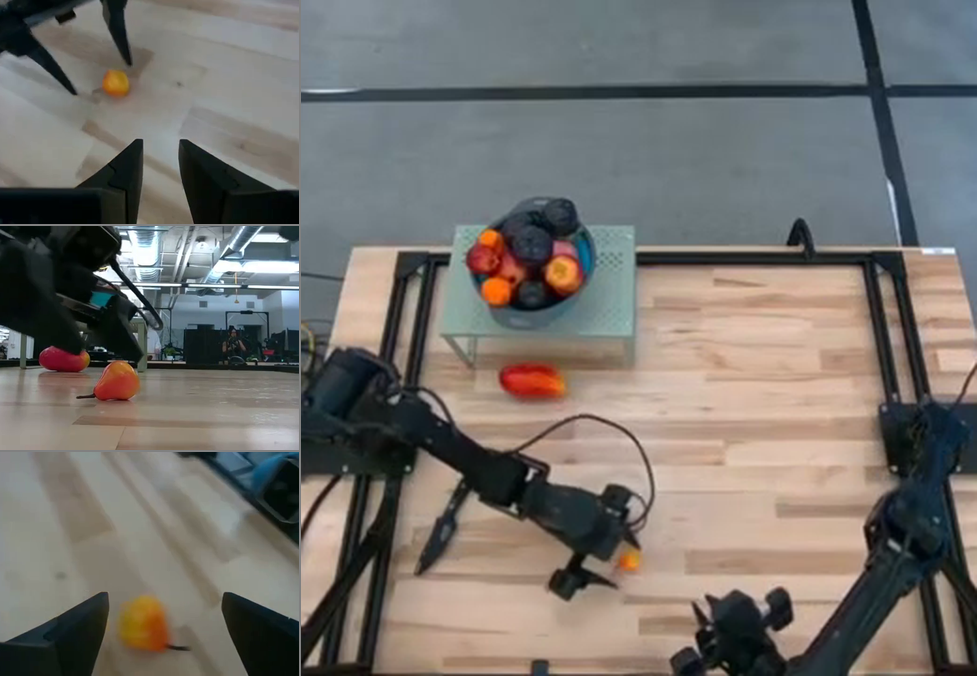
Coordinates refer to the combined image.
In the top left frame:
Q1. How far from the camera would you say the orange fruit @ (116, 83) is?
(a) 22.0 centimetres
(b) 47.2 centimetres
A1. (a) 22.0 centimetres

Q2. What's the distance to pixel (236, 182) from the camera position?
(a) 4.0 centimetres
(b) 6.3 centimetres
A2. (b) 6.3 centimetres

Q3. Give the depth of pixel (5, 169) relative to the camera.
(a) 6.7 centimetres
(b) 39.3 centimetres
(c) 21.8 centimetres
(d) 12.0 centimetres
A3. (c) 21.8 centimetres

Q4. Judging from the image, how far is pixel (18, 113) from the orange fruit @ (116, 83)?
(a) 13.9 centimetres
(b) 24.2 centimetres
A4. (a) 13.9 centimetres

